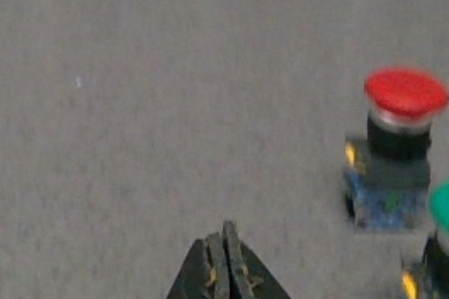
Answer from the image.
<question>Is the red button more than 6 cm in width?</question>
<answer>no</answer>
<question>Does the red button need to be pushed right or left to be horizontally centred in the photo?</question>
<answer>left</answer>
